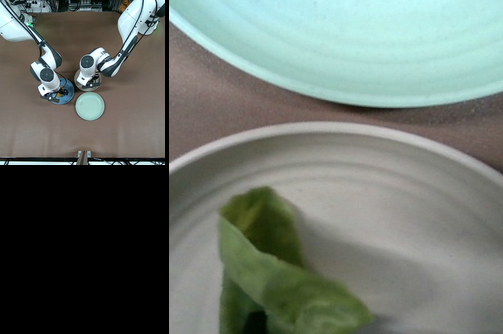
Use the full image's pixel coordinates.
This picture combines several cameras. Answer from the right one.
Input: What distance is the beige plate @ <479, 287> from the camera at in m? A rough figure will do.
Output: 0.15
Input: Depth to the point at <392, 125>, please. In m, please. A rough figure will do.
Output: 0.15
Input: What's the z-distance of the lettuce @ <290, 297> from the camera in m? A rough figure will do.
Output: 0.12
